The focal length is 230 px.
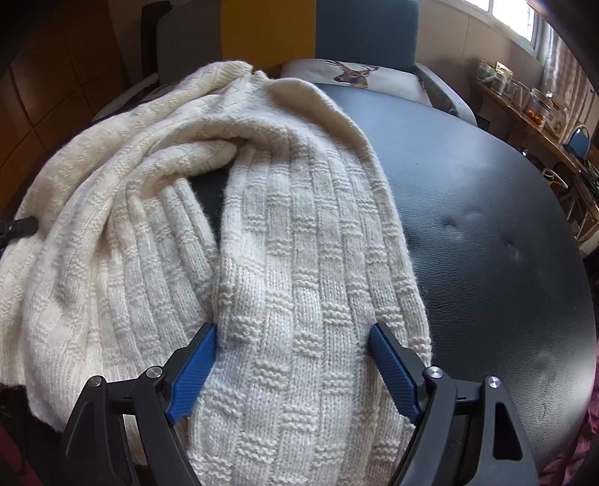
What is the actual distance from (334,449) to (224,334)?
3.15 inches

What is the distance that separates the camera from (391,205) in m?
0.150

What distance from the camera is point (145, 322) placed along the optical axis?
0.114 meters

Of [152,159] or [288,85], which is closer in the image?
[152,159]

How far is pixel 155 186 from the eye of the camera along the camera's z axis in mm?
155

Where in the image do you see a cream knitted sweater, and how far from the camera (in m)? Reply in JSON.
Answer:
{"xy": [292, 232], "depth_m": 0.137}

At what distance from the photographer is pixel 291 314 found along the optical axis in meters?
0.114

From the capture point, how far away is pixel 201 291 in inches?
4.85

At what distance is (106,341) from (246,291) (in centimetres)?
10.7

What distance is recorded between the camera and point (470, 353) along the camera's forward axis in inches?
4.22

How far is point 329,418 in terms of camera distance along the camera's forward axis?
9.2 centimetres

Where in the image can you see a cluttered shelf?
(531, 104)

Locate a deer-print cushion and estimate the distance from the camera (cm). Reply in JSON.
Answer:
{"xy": [356, 75], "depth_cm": 48.5}

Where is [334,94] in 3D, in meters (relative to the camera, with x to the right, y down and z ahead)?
(0.058, -0.245, 0.273)

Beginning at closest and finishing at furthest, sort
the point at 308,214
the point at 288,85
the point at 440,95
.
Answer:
the point at 308,214
the point at 288,85
the point at 440,95

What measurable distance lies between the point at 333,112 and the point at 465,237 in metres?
0.160

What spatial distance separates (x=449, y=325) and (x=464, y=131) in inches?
12.50

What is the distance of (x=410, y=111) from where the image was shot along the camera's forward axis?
10.06 inches

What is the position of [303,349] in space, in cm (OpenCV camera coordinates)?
(0.4, 4.3, 10.6)

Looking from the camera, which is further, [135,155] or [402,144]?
[402,144]
